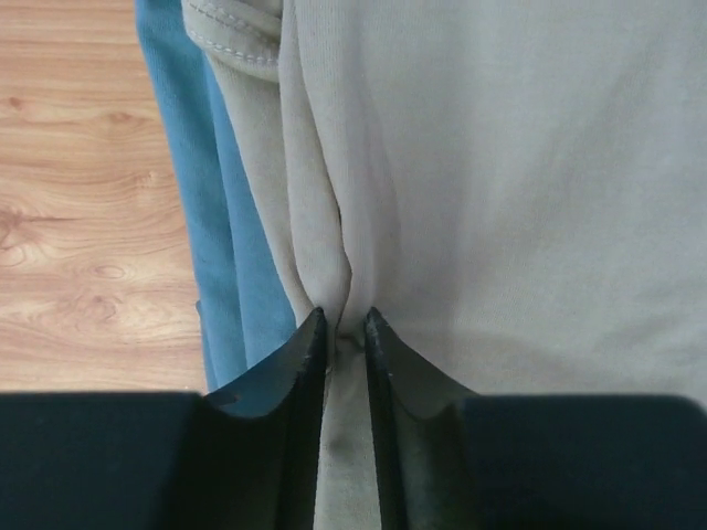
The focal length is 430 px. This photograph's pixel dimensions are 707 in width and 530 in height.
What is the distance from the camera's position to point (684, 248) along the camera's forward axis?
147mm

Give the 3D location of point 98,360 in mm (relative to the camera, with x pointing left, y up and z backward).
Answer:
(117, -45, -198)

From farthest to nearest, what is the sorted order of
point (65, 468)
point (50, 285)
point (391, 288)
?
point (50, 285)
point (391, 288)
point (65, 468)

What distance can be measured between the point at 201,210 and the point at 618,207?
14.9cm

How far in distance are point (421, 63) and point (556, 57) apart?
4.4 cm

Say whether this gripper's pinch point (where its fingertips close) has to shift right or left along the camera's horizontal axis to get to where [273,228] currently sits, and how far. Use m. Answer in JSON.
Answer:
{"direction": "left", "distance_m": 0.023}

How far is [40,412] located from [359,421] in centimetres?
12.6

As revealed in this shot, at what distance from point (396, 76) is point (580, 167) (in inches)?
2.76

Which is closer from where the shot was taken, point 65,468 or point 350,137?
point 65,468

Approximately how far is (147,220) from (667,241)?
20.2 cm

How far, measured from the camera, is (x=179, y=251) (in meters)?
0.187

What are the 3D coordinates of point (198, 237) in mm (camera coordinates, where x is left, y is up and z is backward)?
(57, 10, -162)

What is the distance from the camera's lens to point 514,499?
3.0 cm

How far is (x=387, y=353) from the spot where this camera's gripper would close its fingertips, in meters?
0.048

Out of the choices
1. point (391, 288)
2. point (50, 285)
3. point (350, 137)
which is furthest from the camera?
point (50, 285)

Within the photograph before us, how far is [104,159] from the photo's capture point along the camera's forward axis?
180 millimetres

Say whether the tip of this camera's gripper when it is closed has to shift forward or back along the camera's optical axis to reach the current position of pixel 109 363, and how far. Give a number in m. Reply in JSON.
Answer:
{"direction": "forward", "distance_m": 0.049}

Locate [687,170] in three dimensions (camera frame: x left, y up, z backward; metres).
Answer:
(-0.113, 0.031, -0.141)

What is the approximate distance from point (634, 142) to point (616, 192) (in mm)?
17

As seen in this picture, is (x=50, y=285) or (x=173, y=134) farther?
(x=50, y=285)

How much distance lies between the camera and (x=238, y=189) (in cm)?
14.6

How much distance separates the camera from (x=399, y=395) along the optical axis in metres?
0.077

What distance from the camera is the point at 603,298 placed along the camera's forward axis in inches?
5.98

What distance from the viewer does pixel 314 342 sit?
111mm

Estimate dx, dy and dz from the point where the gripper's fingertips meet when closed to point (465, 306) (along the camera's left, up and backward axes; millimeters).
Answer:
(-43, 5, -3)

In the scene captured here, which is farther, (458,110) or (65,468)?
(458,110)

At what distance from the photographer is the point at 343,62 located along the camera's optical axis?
0.408 ft
